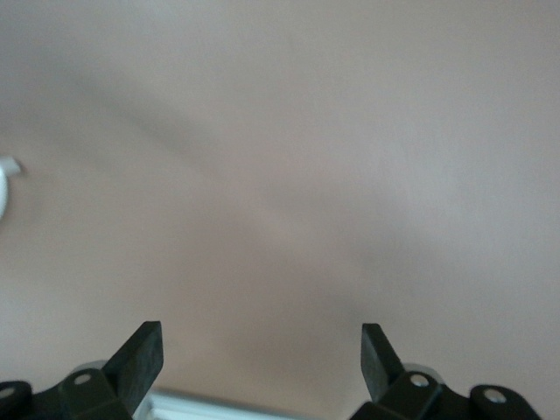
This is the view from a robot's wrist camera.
What is the true 3D distance from the spot at <403, 297> to the spot at <270, 377> in inches? Format: JSON
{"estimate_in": 8.2}
What is the true 3D distance from the spot at <206, 390> to the spot at <206, 326> in inches? Format: JSON
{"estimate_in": 4.2}
What is the true 3D distance from the spot at <250, 137> to the spot at <156, 178> in inches? Format: JSON
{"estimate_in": 4.4}
